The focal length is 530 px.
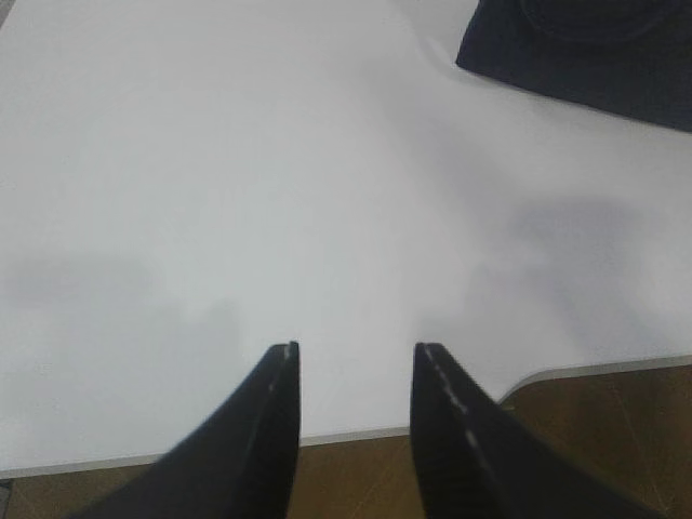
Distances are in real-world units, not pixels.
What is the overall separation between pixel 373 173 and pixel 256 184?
0.10 meters

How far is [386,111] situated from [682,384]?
1.040ft

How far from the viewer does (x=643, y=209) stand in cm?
41.9

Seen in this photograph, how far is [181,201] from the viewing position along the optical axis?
440 millimetres

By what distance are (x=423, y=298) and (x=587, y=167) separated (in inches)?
7.54

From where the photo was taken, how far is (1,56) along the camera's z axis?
57.1 cm

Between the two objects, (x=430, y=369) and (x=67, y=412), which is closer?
(x=430, y=369)

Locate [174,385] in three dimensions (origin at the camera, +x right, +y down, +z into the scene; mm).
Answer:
(-111, 93, 346)

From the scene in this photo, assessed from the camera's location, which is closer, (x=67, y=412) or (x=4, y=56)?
(x=67, y=412)

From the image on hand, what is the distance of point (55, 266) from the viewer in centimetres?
40.6

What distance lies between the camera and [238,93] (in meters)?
0.52

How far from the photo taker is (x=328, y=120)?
1.620ft

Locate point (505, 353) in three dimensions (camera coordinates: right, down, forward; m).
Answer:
(0.106, 0.074, 0.353)

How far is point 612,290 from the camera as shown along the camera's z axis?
377 mm

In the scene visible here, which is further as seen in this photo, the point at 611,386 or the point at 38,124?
the point at 38,124

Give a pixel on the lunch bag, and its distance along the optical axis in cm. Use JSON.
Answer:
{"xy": [585, 53], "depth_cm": 42.3}

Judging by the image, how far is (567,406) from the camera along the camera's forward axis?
1.098 feet

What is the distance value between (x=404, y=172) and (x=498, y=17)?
0.14 meters
